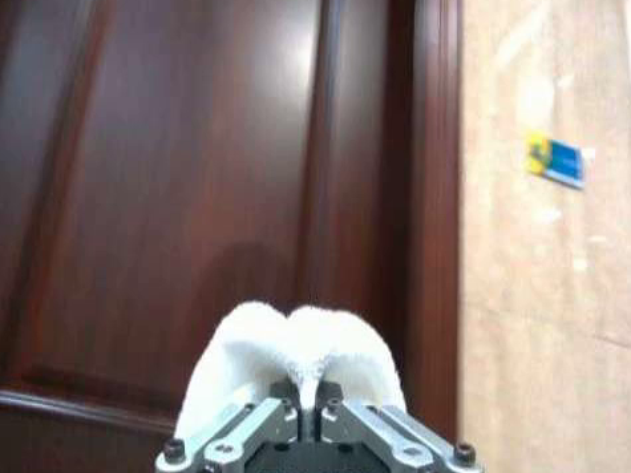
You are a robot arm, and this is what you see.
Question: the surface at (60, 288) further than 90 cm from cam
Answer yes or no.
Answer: no

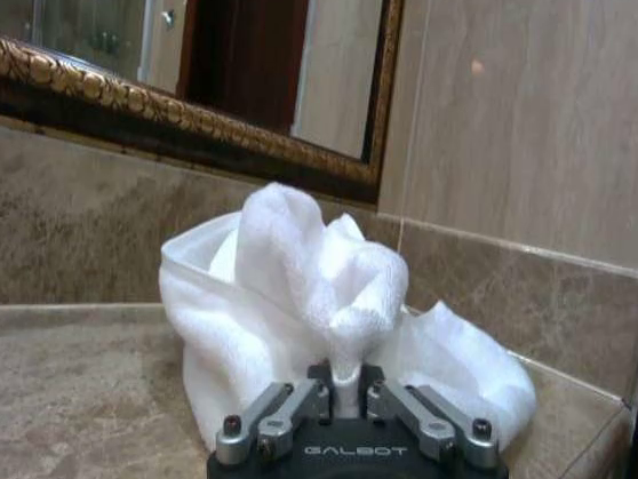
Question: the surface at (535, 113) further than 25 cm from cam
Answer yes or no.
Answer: yes

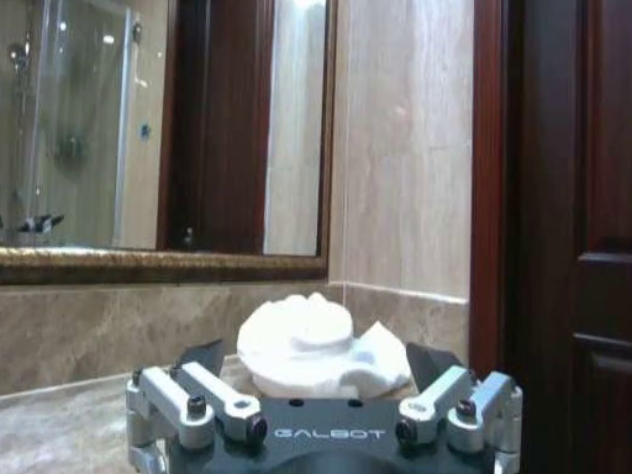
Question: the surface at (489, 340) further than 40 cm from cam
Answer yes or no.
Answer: yes

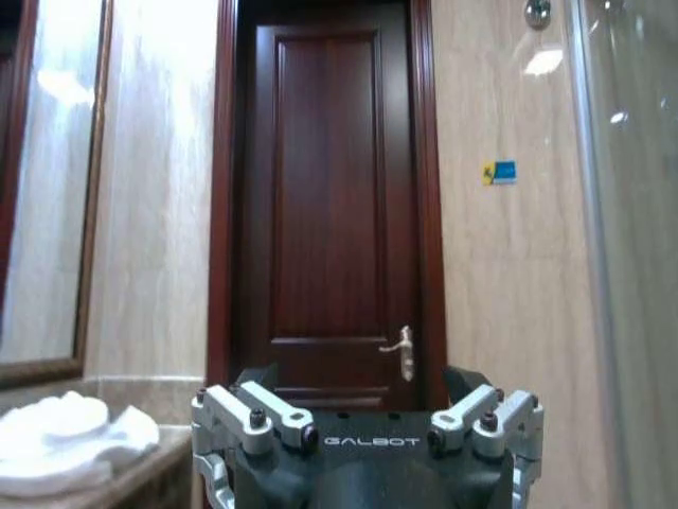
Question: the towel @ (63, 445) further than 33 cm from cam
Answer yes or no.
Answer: yes

